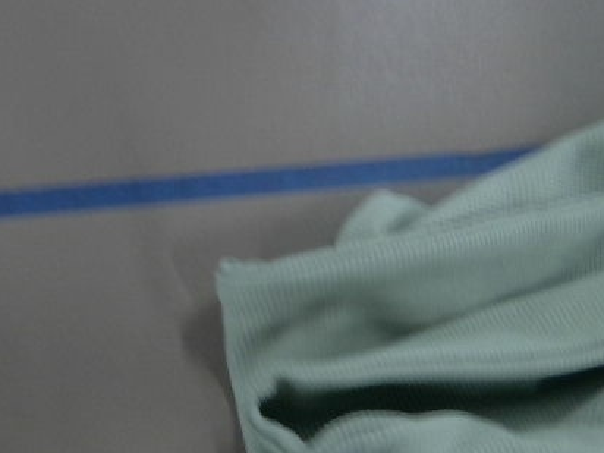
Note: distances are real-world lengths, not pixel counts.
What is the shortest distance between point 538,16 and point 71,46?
178 mm

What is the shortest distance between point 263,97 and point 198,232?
5.5 cm

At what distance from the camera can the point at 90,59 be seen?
237 millimetres

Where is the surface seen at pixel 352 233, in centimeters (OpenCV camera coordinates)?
(1.7, 0.2, 22.9)

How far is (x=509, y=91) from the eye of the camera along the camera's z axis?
264 mm

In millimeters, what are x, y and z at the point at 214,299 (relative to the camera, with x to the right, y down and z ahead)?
(-29, 25, 228)

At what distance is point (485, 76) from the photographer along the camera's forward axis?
0.264 metres

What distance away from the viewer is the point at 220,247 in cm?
23.2

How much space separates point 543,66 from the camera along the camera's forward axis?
26.9cm

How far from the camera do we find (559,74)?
0.270 meters

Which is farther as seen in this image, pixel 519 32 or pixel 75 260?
pixel 519 32

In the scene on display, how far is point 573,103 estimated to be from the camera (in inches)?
10.54

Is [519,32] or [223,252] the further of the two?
[519,32]

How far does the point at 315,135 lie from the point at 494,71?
7.5cm

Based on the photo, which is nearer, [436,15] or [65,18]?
[65,18]

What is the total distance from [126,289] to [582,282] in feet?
0.510

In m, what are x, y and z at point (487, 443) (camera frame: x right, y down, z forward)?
(0.056, 0.066, 0.211)

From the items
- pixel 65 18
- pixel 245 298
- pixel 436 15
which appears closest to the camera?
pixel 245 298

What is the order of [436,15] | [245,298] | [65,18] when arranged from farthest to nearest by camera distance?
1. [436,15]
2. [65,18]
3. [245,298]

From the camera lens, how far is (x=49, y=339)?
216 millimetres

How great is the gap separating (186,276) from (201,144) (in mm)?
47

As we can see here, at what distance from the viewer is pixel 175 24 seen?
0.246 meters

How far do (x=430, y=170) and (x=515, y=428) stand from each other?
9.2 cm
